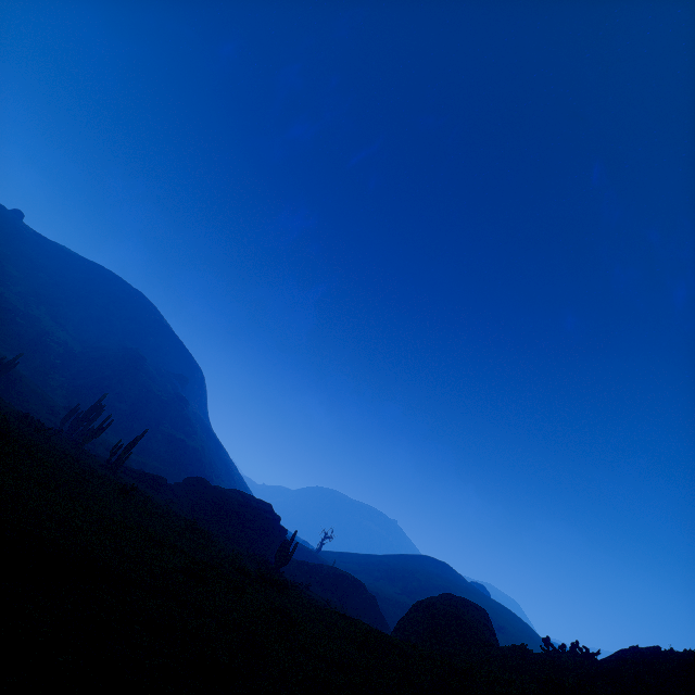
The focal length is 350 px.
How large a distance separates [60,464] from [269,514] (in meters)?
30.7

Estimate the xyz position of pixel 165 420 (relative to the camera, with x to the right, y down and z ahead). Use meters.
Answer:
(-39.26, 15.82, 75.00)

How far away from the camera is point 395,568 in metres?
78.2

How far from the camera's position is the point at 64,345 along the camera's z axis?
71062 millimetres

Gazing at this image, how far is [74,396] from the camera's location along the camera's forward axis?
6109 centimetres

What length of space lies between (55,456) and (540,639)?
317 feet

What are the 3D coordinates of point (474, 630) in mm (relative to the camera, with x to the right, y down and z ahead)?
(6650, 14869, 18266)

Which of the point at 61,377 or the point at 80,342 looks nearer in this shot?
the point at 61,377

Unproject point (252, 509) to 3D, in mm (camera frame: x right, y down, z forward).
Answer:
(-10374, 17724, 37938)

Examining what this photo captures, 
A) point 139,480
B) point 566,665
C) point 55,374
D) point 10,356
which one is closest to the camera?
point 566,665

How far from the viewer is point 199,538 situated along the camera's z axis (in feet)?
55.0

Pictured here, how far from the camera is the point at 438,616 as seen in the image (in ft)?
64.3

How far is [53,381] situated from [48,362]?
534cm

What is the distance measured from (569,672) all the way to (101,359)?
8879cm

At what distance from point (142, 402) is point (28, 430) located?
199 ft

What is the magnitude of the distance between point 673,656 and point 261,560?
2221 cm

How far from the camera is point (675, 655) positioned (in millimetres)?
9633

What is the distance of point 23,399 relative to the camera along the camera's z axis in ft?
139

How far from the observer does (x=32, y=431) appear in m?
19.0

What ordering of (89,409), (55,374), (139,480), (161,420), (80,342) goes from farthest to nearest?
(80,342), (161,420), (55,374), (89,409), (139,480)

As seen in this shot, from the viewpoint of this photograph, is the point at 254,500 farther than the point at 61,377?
No

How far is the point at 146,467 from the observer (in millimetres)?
58281

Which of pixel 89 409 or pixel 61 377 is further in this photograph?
pixel 61 377
